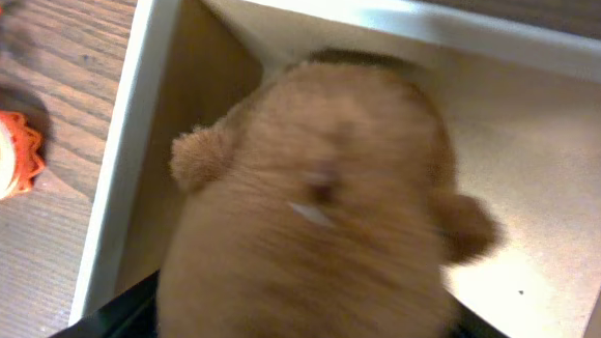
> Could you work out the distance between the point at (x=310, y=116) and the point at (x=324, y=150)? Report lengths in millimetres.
That's roughly 8 mm.
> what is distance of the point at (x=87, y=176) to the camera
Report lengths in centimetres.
Estimated at 18.0 cm.
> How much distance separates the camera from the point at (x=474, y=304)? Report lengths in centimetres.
I'd say 16.5 cm.
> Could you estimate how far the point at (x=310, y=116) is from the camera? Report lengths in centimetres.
The point at (x=310, y=116) sits about 7.1 cm away.
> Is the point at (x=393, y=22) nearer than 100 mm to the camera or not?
Yes
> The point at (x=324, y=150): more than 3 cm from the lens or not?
Yes
